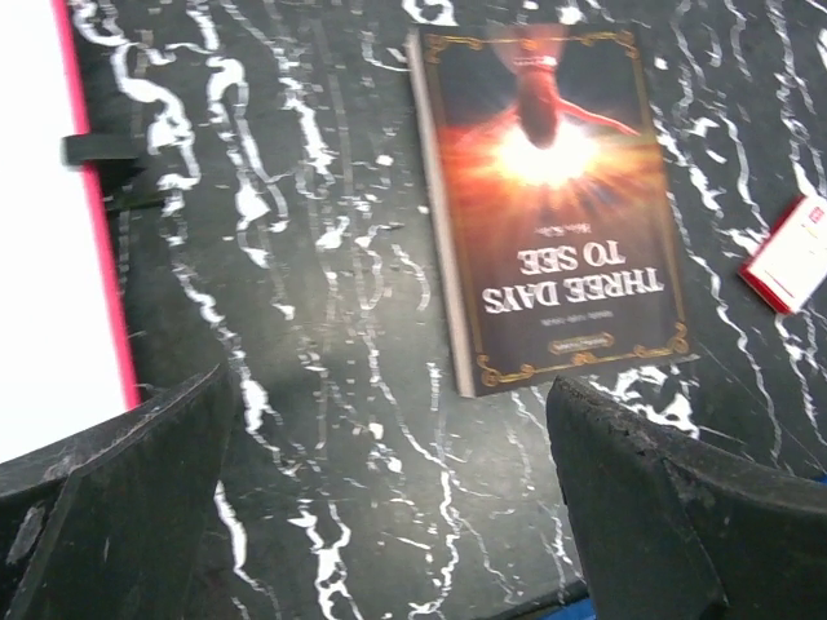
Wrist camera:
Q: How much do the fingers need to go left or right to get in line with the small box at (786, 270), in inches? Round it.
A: right 10 inches
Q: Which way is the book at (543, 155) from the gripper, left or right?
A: right
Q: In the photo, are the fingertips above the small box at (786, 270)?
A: no
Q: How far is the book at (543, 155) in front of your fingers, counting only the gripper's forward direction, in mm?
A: 195 millimeters
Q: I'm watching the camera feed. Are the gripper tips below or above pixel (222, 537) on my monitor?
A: above
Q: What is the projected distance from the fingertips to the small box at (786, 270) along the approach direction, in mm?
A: 156 millimeters
